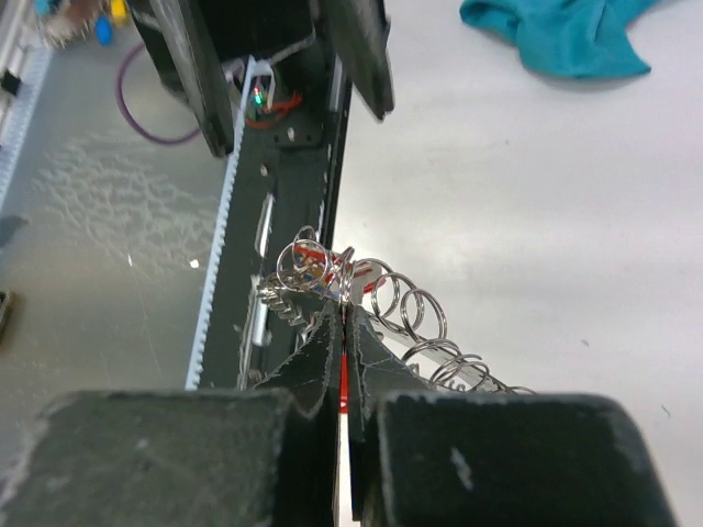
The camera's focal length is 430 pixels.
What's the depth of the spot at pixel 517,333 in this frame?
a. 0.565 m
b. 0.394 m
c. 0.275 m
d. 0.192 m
b
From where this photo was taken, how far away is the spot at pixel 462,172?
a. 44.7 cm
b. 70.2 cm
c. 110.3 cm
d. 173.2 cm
a
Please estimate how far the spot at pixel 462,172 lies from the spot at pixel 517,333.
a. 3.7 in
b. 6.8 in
b
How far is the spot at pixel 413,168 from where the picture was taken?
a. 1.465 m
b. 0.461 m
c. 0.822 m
b
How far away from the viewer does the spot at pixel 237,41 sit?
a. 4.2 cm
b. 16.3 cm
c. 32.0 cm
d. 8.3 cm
b
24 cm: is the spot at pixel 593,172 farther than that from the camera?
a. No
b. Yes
b
